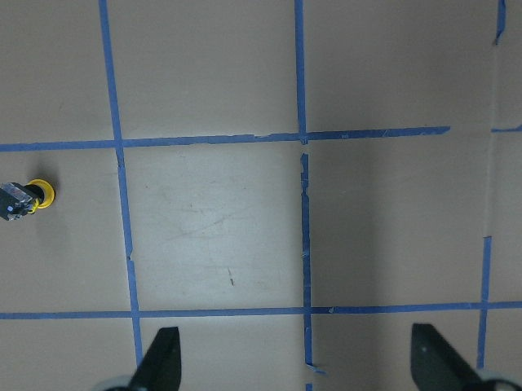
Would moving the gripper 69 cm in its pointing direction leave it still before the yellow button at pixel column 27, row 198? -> no
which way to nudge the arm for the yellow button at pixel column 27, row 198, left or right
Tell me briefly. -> left
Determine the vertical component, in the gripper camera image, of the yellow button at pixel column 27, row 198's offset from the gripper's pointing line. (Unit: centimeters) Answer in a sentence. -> The yellow button at pixel column 27, row 198 is 2.4 cm up.
